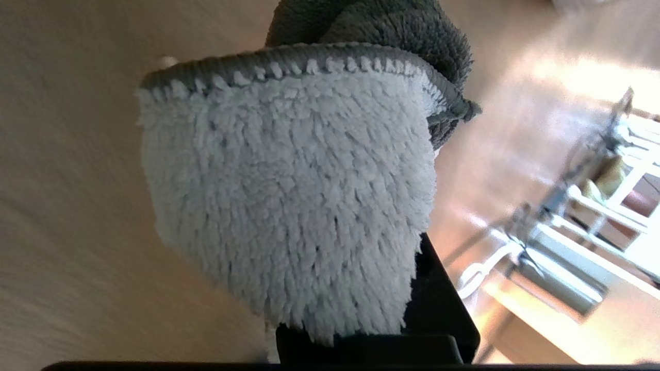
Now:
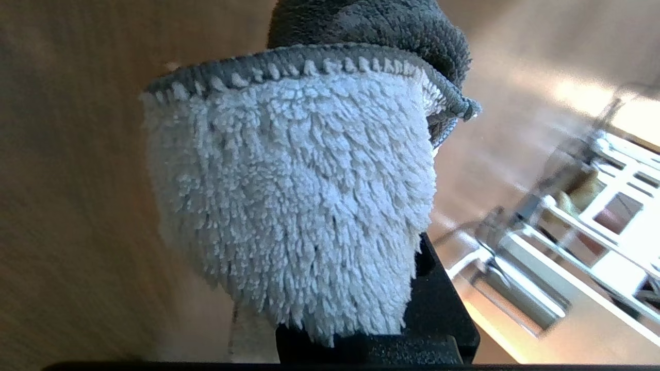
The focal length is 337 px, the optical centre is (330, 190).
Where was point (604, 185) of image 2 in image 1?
[630, 168]
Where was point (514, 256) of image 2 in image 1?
[546, 247]
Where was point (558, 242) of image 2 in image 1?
[589, 229]
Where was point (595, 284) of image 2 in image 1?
[632, 268]
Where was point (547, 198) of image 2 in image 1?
[573, 188]
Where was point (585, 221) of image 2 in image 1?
[612, 207]
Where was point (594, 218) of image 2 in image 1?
[622, 202]
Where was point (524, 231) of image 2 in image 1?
[553, 222]
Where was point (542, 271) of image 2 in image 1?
[575, 258]
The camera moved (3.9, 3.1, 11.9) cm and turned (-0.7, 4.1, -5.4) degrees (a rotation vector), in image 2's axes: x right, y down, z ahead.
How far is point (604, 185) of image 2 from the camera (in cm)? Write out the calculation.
Same point in image 1: (630, 168)
Lens distortion: small
Corrected for the turn = (630, 168) rotated by (0.7, -4.1, 5.4) degrees = (590, 191)
Shift in x = 590 - 604 = -14 px
Pixels from centre = 590 - 330 = 260 px
Depth = (focal length * move right - pixels from centre * move ahead) / shift = (337 * 3.9 - 260 * 11.9) / (-14) = (1314.3 - 3094) / (-14) = -1779.7 / (-14) = 127.1 cm
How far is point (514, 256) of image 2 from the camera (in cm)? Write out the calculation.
Same point in image 1: (546, 247)
Lens distortion: small
Corrected for the turn = (546, 247) rotated by (0.7, -4.1, 5.4) degrees = (507, 259)
Shift in x = 507 - 514 = -7 px, too small to triangulate
Estimated depth ≈ 129.3 cm
